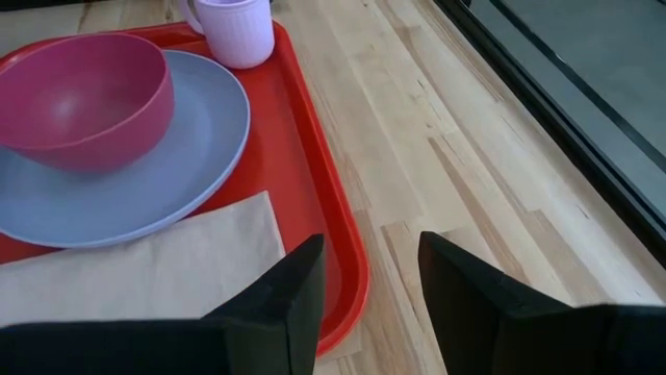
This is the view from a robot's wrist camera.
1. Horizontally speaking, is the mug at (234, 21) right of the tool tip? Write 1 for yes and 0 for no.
0
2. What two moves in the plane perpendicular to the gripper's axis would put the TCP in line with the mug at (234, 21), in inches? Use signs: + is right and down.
(-5.0, -3.9)
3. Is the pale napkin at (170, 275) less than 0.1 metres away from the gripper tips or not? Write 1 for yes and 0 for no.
0
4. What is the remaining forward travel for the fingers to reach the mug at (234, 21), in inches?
12.5
